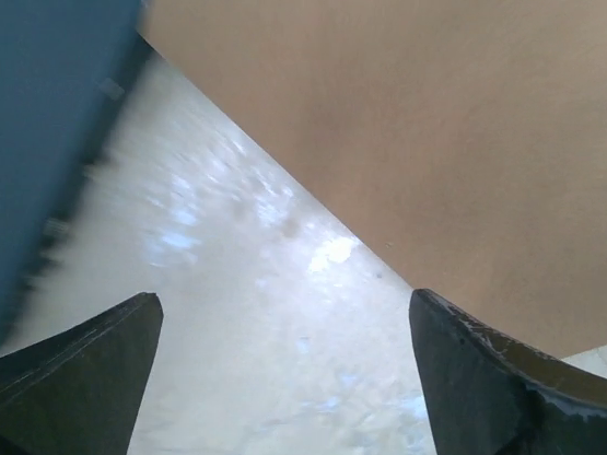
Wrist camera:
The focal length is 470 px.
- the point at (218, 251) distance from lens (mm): 334
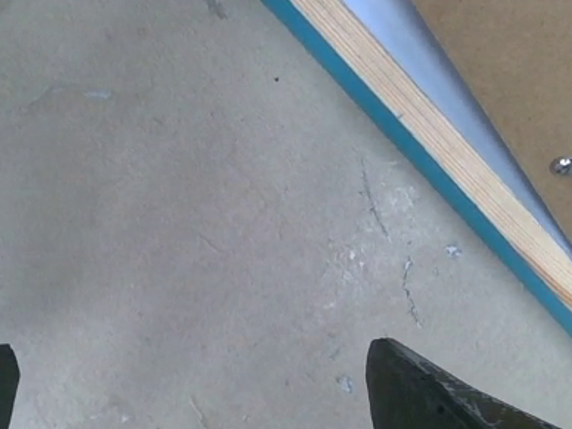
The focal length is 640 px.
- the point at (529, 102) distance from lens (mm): 256
